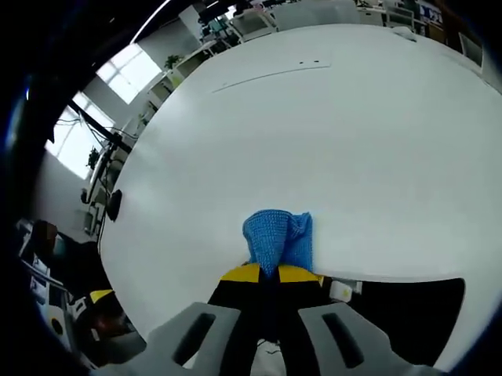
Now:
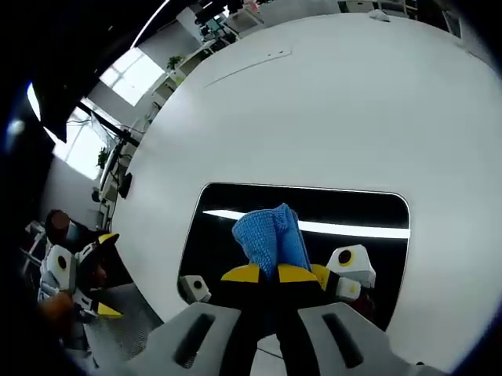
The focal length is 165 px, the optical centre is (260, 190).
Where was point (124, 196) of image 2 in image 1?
[113, 218]
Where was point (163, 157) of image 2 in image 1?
[162, 184]
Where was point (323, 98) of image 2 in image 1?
[395, 146]
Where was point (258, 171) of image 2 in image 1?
[329, 251]
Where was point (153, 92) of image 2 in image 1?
[149, 91]
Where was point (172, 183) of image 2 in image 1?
[181, 232]
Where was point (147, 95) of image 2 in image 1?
[142, 93]
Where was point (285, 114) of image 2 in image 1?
[354, 163]
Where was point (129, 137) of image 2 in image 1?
[119, 141]
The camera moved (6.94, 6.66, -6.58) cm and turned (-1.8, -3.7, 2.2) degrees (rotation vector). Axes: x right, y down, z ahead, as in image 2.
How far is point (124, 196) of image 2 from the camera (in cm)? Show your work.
Match in image 1: (113, 218)
Lens distortion: too large to triangulate
Depth ≈ 43.5 cm
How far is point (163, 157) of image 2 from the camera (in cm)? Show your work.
Match in image 1: (162, 184)
Lens distortion: too large to triangulate
Depth ≈ 35.0 cm
